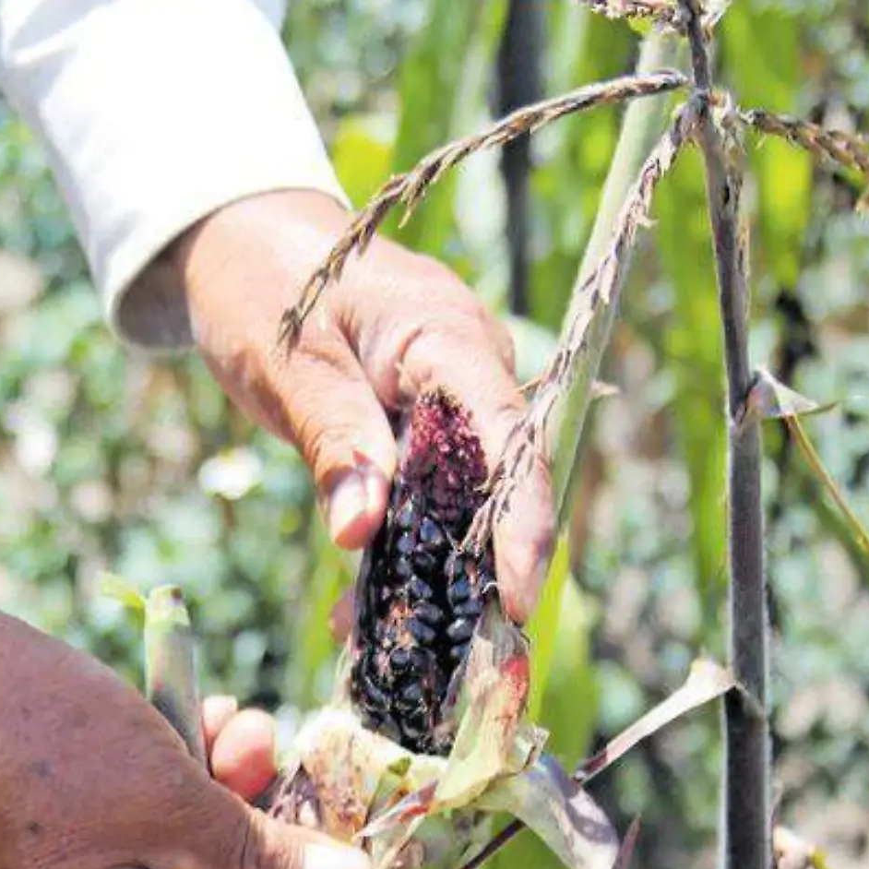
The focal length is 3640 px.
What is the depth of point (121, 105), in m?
2.032
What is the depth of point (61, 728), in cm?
173.1
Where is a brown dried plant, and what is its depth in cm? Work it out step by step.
Location: (581, 323)
Opposite edges: (472, 547), (694, 99)
Span in pixels = √((694 - 472)² + (547 - 99)²) = 500 px
Real span ≈ 20.4 cm
Distance = focal length · real span / span in pixels = 3640 · 20.4 / 500 = 148.5 cm
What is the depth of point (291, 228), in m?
1.961
